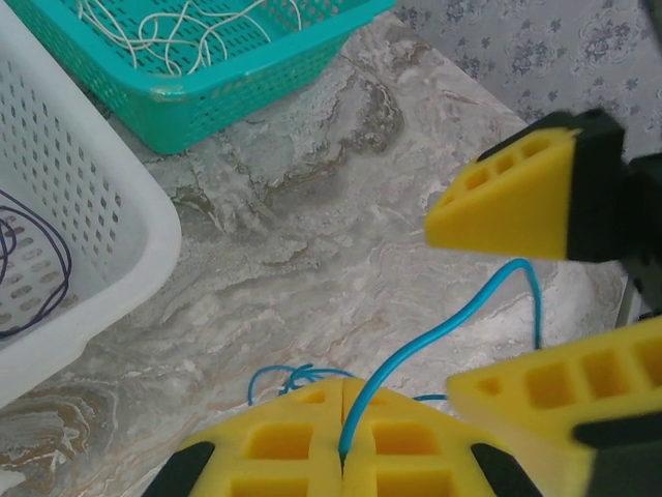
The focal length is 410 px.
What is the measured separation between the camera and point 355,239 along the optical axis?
339 millimetres

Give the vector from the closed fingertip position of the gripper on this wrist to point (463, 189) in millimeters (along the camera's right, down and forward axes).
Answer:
(50, -59, 71)

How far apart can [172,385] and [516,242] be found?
20.8 cm

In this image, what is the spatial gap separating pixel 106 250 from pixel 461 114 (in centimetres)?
40.4

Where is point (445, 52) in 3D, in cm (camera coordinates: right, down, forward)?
(16.0, -28.7, 58.9)

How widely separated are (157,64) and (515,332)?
38.9cm

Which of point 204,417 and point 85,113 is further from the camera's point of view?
point 204,417

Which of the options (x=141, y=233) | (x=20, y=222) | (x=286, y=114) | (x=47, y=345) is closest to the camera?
(x=47, y=345)

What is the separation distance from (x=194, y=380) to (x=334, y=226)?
159mm

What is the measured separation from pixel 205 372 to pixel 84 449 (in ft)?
0.237

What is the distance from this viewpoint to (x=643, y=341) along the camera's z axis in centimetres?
8.7

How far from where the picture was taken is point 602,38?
0.474 metres

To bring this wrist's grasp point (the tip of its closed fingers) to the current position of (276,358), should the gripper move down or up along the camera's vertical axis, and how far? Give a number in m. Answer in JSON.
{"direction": "down", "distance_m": 0.038}

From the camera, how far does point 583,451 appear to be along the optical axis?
0.080 meters

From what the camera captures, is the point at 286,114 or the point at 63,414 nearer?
the point at 63,414

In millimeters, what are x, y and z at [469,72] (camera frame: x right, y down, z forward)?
(194, -256, 587)

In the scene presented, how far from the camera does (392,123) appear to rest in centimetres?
42.4

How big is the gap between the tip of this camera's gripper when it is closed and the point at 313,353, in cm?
19.4

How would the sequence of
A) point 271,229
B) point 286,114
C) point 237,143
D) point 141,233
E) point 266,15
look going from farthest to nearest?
point 266,15
point 286,114
point 237,143
point 271,229
point 141,233

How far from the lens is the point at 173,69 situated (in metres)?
0.357

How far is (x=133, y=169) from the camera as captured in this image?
18.4 centimetres

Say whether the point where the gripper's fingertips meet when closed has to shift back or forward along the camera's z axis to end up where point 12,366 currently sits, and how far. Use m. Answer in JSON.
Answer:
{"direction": "forward", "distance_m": 0.043}

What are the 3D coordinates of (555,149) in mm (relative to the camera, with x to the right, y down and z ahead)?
(79, -36, 144)

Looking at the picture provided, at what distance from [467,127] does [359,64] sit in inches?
5.58

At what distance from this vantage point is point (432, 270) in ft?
1.152

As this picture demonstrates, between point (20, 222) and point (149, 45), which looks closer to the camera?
point (20, 222)

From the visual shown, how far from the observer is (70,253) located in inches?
9.78
